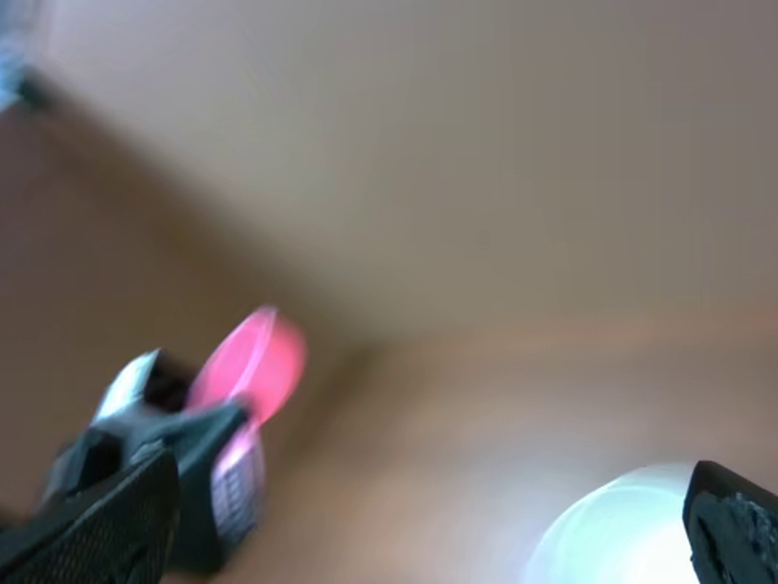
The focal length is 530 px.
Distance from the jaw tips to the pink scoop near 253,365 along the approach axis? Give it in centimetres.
~18.0 centimetres

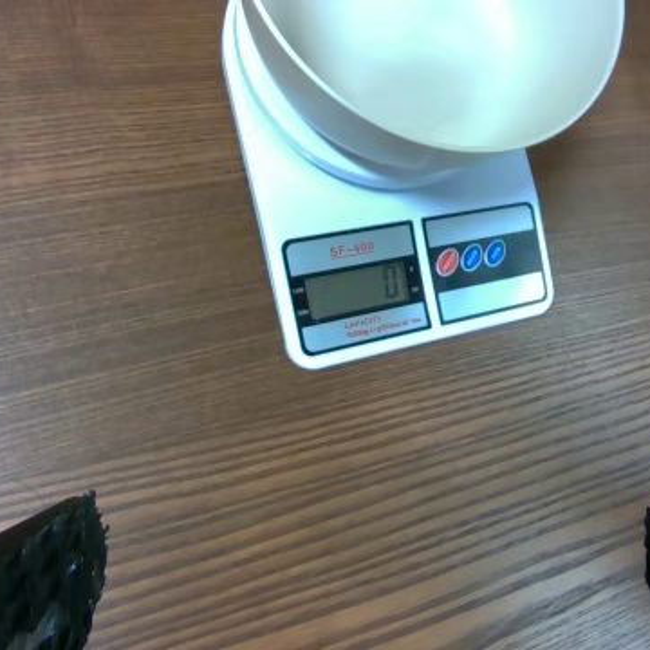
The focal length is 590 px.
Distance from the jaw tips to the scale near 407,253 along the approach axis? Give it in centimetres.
~20.9 centimetres

